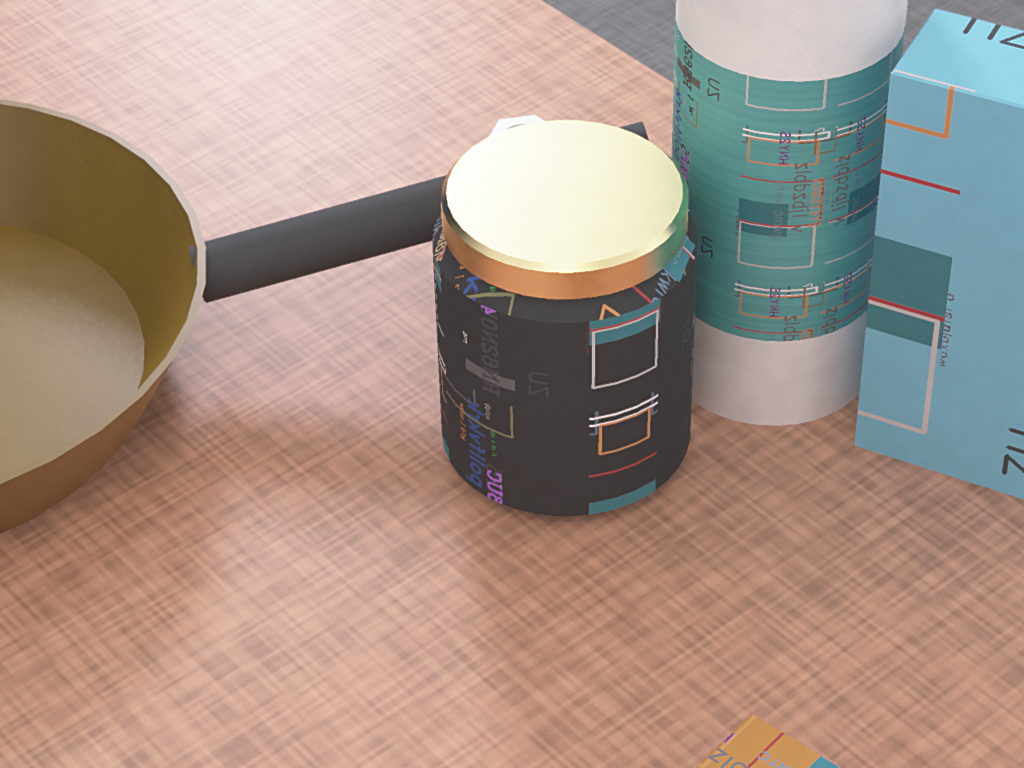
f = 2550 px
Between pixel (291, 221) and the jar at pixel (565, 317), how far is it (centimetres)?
15.3
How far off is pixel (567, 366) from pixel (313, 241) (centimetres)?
13.8
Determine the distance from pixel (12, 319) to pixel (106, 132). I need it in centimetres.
8.2
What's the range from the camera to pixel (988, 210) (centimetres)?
81.9
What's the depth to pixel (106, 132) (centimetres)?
98.5
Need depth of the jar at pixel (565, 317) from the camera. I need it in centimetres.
82.1
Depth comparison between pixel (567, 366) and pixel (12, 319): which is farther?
pixel (12, 319)
